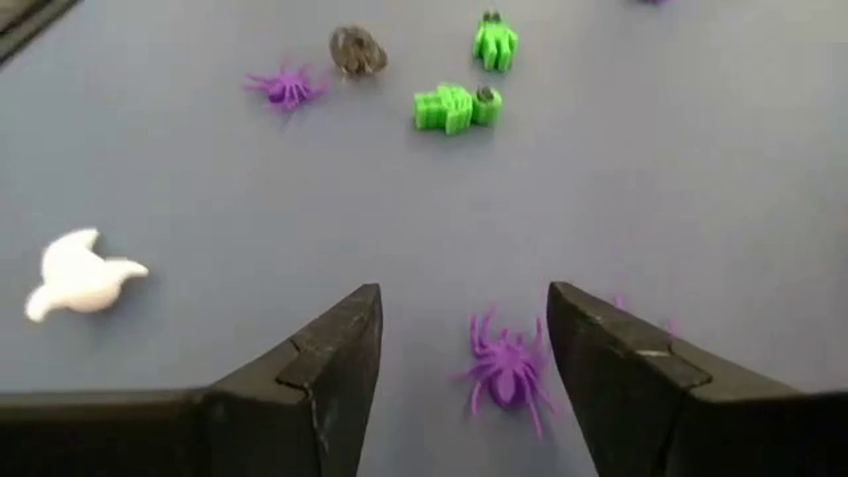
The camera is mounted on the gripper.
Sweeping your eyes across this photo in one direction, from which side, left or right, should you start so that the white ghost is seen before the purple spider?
left
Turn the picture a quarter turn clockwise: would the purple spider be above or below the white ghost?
below
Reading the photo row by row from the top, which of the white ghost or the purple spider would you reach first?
the white ghost
